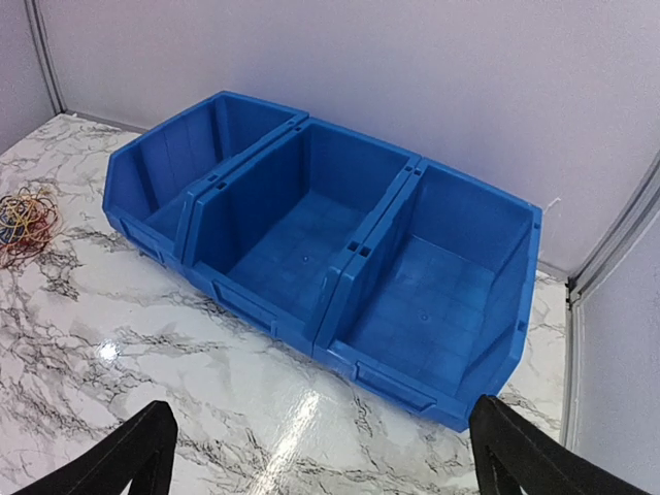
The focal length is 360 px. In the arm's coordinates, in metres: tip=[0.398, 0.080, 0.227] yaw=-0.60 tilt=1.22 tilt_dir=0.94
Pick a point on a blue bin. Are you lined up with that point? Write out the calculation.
Blue bin: pixel (258, 299)
Spot straight below the gripper: (305, 487)
Offset right in the picture ~ -0.045 m
Offset up in the picture ~ 0.155 m
Picture right, in the arm's axes = (cos(yaw), sin(yaw)) = (cos(-0.60), sin(-0.60)) = (0.825, -0.565)
Picture up, in the arm's axes = (-sin(yaw), cos(yaw)) = (0.565, 0.825)
Move = offset right * picture right + offset up * picture up = -0.045 * (0.825, -0.565) + 0.155 * (0.565, 0.825) = (0.050, 0.153) m
New position = tip + move = (0.398, 0.080) + (0.050, 0.153) = (0.448, 0.233) m
Distance to move = sqrt(0.050**2 + 0.153**2) = 0.161 m
Lined up (within 0.02 m)? 0.161 >= 0.02, so no
